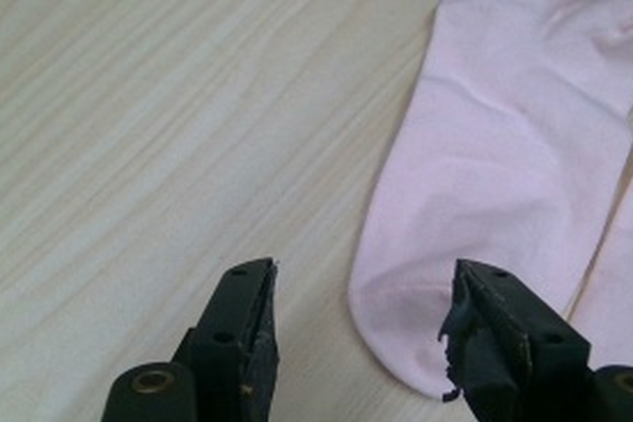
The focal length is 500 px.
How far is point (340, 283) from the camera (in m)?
0.170
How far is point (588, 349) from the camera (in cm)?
7.2
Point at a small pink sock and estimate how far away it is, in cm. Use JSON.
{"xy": [501, 173], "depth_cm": 18.4}
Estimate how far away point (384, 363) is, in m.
0.164
